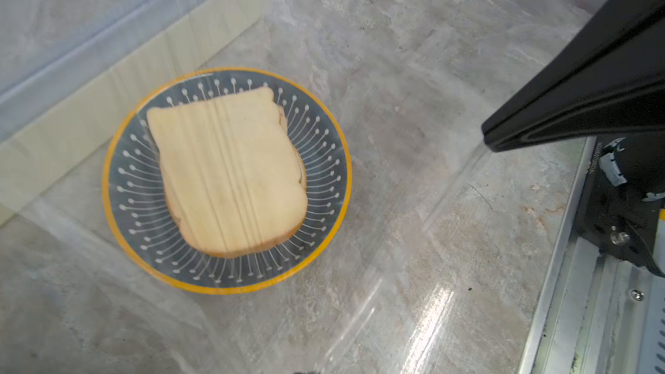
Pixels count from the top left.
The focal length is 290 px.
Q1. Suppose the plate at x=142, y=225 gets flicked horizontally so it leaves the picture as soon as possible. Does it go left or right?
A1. left

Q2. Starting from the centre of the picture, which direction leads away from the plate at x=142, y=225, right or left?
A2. right

